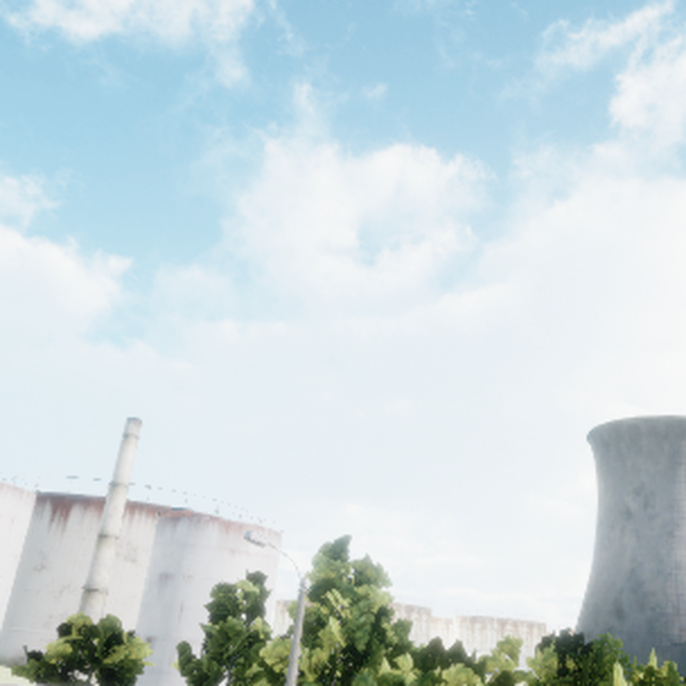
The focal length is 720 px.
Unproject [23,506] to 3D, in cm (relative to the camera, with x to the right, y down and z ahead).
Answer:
(-2845, 1521, 6641)

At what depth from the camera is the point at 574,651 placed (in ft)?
68.3

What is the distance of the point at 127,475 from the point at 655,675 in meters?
57.7

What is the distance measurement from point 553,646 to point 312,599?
37.8 feet

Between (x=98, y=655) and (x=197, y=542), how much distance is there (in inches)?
1296

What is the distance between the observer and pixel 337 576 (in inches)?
1166

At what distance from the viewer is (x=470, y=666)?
23.3 meters

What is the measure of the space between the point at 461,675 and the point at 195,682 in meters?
20.3

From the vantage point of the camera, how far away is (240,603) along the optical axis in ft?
127

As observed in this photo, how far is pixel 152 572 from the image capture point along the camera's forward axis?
2828 inches

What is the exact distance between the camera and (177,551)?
232ft

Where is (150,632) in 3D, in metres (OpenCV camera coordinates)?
(-18.03, 27.95, 68.45)

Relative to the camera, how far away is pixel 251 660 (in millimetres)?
38796

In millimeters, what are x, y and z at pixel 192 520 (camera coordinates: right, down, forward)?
(-14516, 17960, 71504)

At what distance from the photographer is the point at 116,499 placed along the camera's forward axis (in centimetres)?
6789

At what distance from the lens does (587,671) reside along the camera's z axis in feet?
65.3
